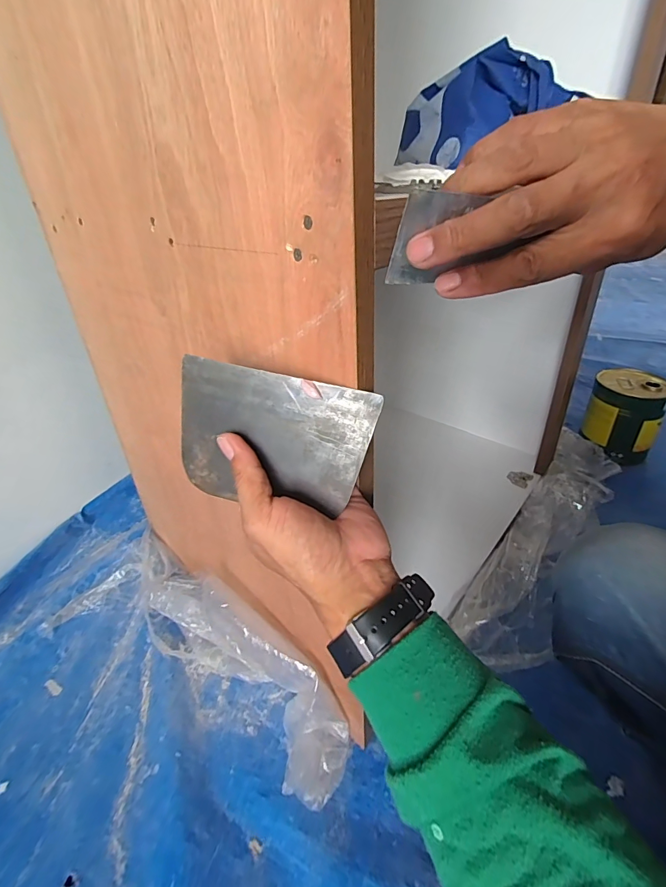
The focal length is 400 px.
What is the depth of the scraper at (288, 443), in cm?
28.8
